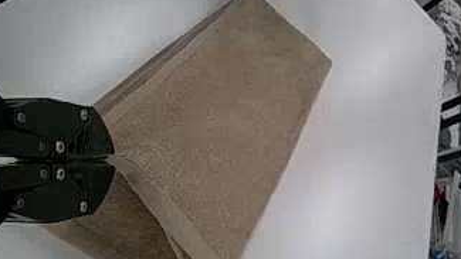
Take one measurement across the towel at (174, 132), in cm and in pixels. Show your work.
Actual size ≈ 19.2 cm
Opposite edges: (104, 97), (277, 183)
Size in the image = sqrt((277 - 104)^2 + (183 - 97)^2) = 193 px
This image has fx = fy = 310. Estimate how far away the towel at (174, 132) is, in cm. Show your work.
Depth = focal length * actual size / size in the image = 310 * 19.2 / 193 = 30.8 cm
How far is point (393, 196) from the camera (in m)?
0.450
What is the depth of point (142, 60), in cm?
33.1
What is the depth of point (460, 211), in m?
1.762
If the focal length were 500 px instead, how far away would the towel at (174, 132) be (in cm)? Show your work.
Depth = focal length * actual size / size in the image = 500 * 19.2 / 193 = 49.7 cm
